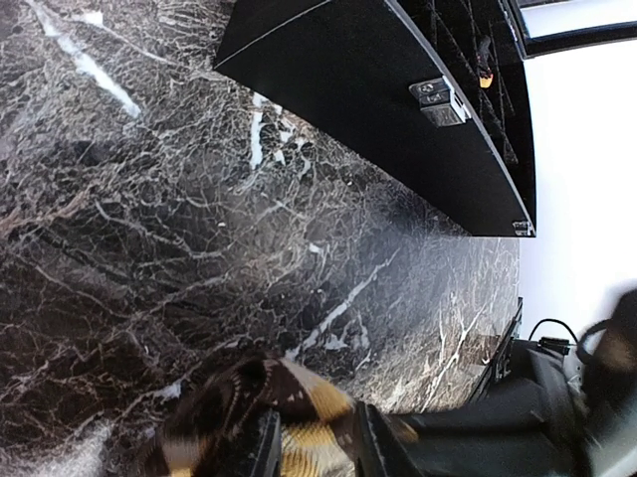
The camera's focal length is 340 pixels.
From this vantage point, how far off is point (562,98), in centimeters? 58.3 cm
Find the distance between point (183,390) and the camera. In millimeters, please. 117 mm
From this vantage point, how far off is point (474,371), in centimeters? 41.2 cm
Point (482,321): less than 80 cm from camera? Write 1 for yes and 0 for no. 1
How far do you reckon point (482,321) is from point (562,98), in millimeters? 572 mm
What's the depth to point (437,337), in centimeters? 29.5 cm
